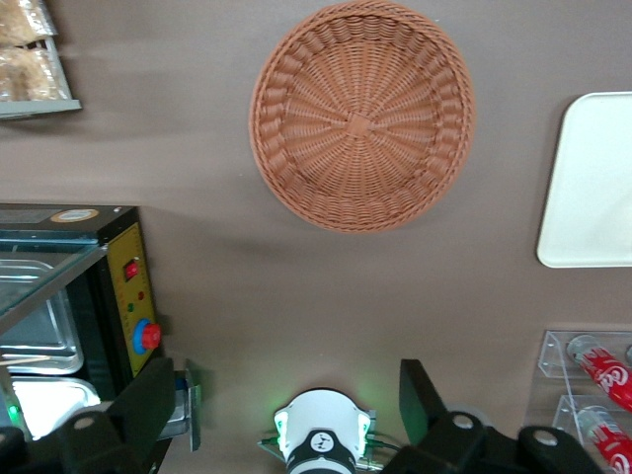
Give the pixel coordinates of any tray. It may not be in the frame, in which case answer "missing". x=593, y=188
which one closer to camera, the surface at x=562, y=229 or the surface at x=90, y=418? The surface at x=90, y=418
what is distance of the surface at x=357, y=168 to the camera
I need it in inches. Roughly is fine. Approximately 22 in
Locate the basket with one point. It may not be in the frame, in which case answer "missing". x=360, y=114
